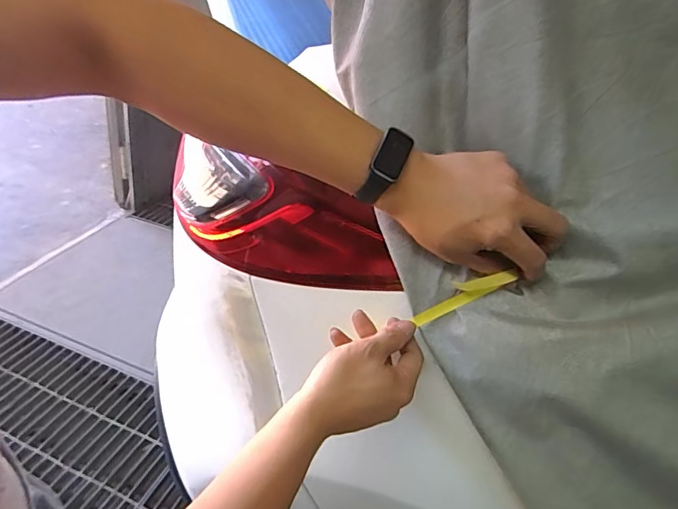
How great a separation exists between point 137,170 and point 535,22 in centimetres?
244.3

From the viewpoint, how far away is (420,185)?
374mm

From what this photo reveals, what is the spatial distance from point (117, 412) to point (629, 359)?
1.632m

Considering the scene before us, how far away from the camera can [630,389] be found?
1.205 ft

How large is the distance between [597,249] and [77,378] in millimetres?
1796

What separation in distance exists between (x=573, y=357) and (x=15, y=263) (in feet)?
8.035

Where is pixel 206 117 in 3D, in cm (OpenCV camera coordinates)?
(-9.7, -10.1, 34.4)

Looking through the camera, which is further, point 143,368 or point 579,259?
point 143,368

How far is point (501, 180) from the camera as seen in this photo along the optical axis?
35.3 cm

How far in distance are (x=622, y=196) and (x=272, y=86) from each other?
0.290m

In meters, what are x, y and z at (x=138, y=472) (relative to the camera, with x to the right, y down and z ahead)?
(-0.624, 0.679, 1.451)

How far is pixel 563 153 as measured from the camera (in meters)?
0.375

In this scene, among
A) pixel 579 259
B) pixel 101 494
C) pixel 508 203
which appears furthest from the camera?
pixel 101 494

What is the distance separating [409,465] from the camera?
0.520m

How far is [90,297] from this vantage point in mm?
2013

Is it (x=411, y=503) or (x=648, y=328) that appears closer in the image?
(x=648, y=328)

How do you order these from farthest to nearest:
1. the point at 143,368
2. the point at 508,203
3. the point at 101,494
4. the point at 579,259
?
the point at 143,368, the point at 101,494, the point at 579,259, the point at 508,203

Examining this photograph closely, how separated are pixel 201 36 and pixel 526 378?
36.4cm

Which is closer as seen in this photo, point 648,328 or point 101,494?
point 648,328

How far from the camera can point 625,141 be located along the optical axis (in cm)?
37.6

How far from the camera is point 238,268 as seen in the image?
553mm

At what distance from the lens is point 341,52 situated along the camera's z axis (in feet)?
1.407

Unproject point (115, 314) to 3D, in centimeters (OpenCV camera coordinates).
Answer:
(-93.2, 24.9, 194.6)
